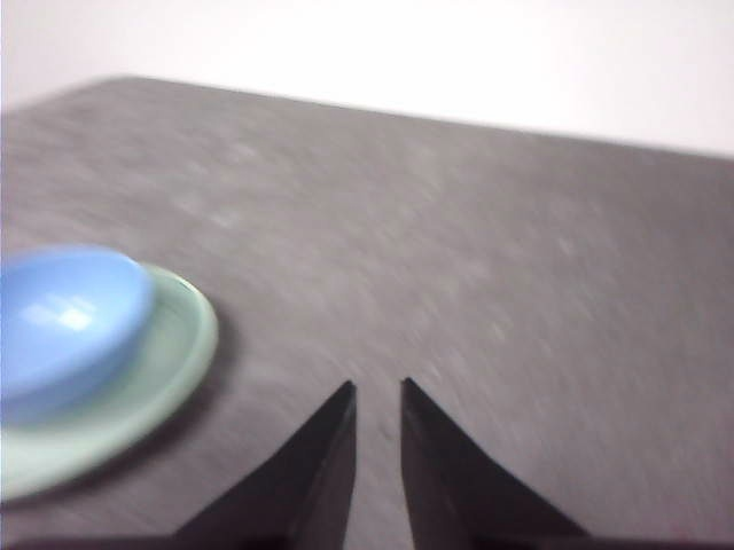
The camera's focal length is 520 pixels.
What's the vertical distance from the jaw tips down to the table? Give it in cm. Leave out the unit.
15.6
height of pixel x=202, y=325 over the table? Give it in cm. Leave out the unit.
2.5
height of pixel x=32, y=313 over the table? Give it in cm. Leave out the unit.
2.5
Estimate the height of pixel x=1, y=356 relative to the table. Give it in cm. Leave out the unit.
1.7
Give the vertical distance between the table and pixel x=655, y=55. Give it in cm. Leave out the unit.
10.7
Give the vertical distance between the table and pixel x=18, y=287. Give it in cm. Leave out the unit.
4.2
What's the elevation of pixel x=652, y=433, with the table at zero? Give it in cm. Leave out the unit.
0.0
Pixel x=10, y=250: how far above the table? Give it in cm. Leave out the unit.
0.0
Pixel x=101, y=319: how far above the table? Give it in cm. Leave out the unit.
1.8
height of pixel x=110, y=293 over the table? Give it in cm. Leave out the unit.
3.2
